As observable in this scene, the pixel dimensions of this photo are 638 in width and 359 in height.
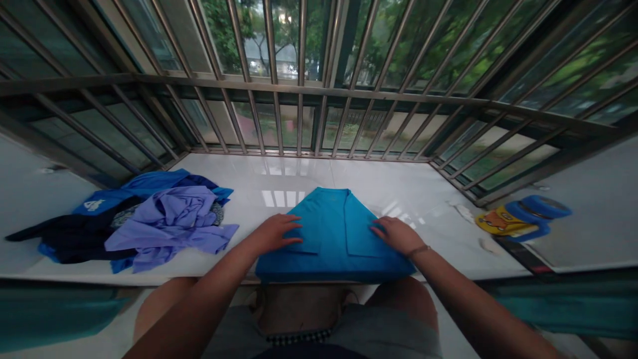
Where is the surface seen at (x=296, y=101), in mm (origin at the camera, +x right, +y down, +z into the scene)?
(-83, -443, 708)

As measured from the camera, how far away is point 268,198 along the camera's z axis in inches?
53.44

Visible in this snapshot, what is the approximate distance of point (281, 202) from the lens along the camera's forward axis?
1405 mm

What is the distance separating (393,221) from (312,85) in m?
0.704

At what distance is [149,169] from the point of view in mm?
683

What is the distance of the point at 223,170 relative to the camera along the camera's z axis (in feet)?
3.427

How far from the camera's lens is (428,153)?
0.969 meters

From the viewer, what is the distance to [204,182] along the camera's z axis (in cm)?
67.4

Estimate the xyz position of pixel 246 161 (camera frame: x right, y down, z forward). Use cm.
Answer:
(-40.7, -10.4, 92.3)

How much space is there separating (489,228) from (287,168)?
3.207ft

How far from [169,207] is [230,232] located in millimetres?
199

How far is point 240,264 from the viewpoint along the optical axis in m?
0.330

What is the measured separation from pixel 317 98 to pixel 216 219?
2.443 feet

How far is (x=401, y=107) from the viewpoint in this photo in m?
0.700

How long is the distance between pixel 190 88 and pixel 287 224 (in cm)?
75.5

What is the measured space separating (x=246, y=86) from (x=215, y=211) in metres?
0.615

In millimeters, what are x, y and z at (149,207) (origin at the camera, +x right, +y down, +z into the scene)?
(-439, 115, 410)

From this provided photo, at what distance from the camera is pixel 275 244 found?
16.03 inches
